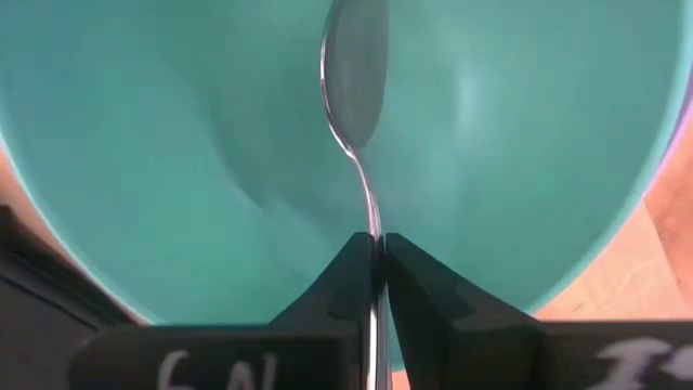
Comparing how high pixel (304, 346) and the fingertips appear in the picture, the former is lower.
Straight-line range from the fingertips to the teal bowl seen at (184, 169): 86mm.
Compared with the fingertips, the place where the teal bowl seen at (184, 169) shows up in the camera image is higher.
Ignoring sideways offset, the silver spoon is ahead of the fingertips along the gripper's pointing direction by 57mm.
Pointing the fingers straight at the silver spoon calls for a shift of 7mm to the left and 66mm up.
